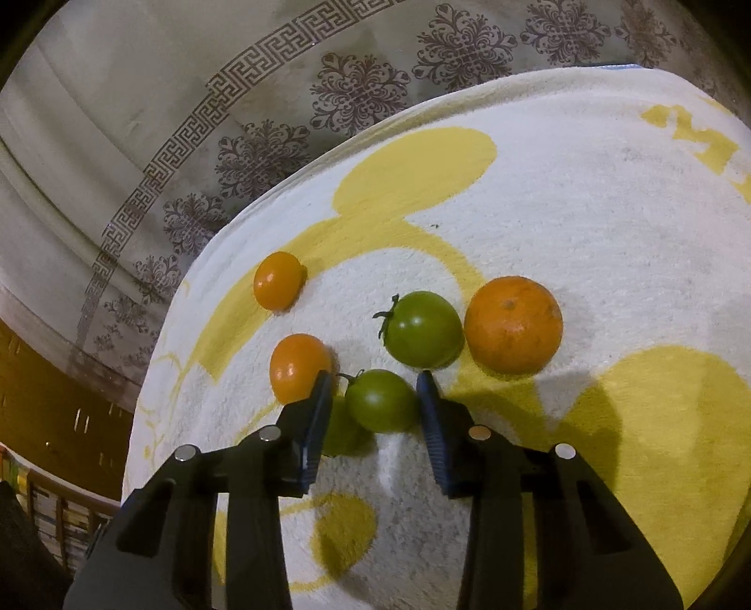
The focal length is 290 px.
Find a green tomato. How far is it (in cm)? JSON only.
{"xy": [421, 331], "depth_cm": 11.2}
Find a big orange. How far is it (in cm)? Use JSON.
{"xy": [512, 320], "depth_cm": 9.2}
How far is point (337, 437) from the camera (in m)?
0.120
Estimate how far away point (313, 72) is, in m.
0.264
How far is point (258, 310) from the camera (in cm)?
22.4
